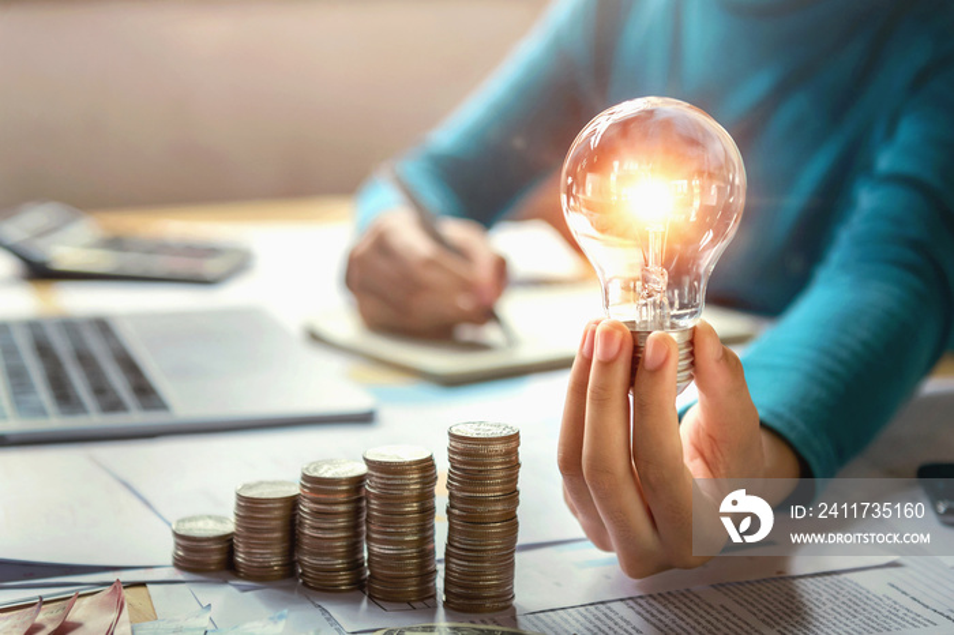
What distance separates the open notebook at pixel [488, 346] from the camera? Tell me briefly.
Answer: 928 mm from the camera.
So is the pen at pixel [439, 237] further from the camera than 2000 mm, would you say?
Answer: no
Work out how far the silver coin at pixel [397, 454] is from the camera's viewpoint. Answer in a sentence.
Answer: I'd say 639 mm.
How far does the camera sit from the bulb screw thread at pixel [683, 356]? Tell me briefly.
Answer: Somewhere near 612 mm.
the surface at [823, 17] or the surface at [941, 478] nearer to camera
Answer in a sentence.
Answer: The surface at [941, 478] is closer.
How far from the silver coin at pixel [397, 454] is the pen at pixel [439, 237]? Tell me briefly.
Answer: Straight line: 368 mm.
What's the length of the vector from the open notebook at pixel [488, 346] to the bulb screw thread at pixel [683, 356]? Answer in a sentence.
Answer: My estimate is 324 mm.
